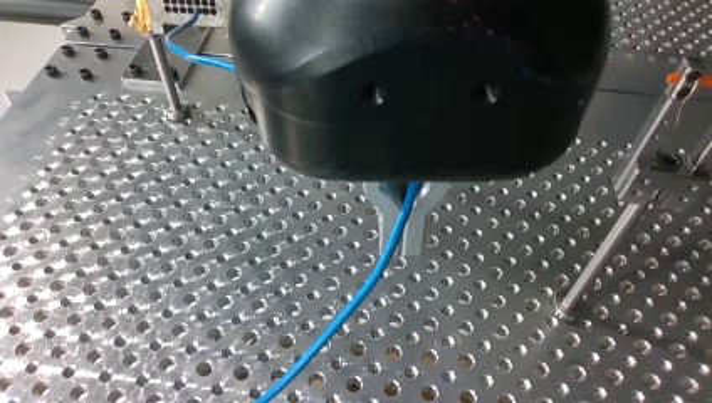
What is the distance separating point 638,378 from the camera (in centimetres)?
27.9

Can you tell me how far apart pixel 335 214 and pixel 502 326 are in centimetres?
12.9

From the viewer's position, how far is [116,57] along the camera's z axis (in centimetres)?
44.5

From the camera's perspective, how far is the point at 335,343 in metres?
0.286

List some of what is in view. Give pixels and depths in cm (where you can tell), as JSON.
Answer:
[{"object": "blue cable", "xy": [370, 286]}, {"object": "clipped post", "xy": [607, 252], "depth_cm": 25.5}]

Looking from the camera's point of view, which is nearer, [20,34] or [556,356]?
[556,356]

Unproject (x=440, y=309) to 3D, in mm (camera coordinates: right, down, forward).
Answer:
(47, 55, 302)

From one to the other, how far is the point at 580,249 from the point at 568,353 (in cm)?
7.7

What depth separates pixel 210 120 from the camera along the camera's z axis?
40.0 centimetres

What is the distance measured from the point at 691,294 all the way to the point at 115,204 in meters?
0.374

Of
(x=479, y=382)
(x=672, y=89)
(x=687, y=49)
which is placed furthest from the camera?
(x=687, y=49)

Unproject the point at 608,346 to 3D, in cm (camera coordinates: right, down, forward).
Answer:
(14.0, 7.3, 29.0)

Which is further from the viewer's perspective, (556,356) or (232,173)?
(232,173)

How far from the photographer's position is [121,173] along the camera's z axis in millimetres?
361

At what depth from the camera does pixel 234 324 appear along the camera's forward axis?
0.955 ft

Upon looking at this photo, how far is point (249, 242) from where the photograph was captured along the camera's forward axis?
32.8 centimetres

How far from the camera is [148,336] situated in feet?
0.935

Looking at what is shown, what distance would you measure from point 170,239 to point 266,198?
0.220ft
